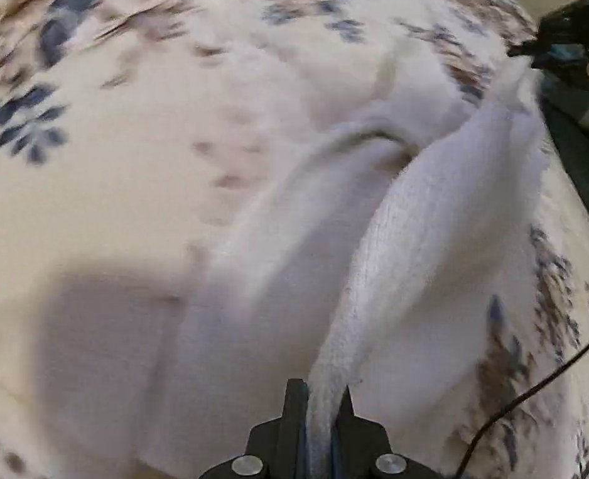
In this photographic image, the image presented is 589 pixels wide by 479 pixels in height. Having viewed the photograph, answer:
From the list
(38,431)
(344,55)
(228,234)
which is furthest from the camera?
(344,55)

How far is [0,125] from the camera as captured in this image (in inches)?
7.11

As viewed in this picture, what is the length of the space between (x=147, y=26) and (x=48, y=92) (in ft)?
0.329

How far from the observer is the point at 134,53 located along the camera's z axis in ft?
0.806

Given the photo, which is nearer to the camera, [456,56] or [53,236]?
[53,236]

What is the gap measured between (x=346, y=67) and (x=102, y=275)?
30.6 centimetres

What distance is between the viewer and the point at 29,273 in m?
0.172

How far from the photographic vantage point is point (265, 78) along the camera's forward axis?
0.999 ft

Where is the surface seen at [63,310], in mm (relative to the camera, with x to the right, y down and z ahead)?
(-124, 34, 178)

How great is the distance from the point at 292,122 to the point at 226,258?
5.20 inches

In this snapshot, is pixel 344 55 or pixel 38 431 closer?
pixel 38 431

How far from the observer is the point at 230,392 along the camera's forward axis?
0.669 feet

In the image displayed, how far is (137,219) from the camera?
21.8cm

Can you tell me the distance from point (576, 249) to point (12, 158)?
820 mm

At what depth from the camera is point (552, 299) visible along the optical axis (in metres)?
0.484

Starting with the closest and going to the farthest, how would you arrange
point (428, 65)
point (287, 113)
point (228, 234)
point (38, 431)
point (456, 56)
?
point (38, 431) → point (228, 234) → point (287, 113) → point (428, 65) → point (456, 56)

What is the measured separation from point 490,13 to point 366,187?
0.789m

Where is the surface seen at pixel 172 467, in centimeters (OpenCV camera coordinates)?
(-6.8, 12.0, 17.3)

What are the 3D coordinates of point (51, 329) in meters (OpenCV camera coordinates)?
(-0.129, 0.043, 0.170)

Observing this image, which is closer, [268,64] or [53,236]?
[53,236]

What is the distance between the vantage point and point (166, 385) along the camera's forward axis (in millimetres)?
191

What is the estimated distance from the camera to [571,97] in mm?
628

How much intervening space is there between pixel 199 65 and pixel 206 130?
2.37 inches
